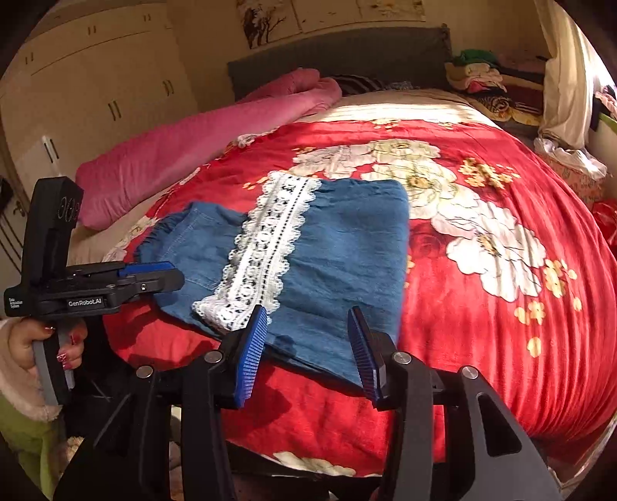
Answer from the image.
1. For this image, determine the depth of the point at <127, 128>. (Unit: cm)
161.3
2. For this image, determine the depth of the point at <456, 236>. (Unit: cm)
22.1
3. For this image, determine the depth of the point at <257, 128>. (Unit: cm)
77.1
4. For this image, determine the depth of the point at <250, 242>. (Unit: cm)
24.5
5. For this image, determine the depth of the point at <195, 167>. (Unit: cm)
68.0
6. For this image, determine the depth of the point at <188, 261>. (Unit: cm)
26.4
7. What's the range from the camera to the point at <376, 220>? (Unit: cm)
23.9
